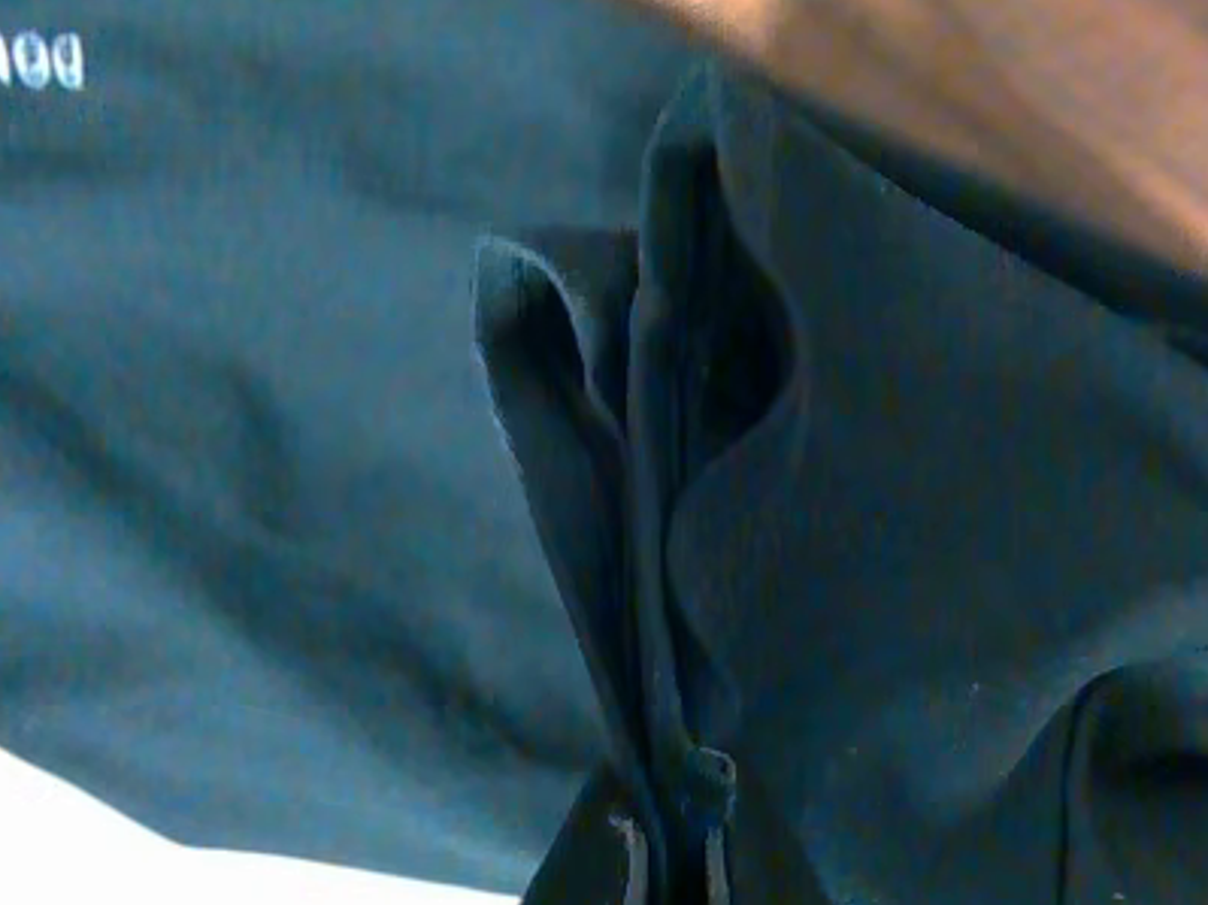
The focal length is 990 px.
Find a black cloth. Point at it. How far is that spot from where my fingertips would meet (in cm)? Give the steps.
Where the fingertips would meet: at (676, 831), depth: about 9.5 cm
Black cloth: at (940, 555), depth: about 20.4 cm
Forward = object depth - fingertip depth = 20.4 - 9.5 = 10.9 cm
Right of the fingertips: about 5.5 cm
Down from the fingertips: about -1.7 cm
Total distance = sqrt(forward^2 + right^2 + down^2) = sqrt(10.9^2 + 5.5^2 + (-1.7)^2) = 12.3 cm
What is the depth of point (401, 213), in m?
0.19
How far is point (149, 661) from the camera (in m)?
0.21
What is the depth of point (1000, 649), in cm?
20.6
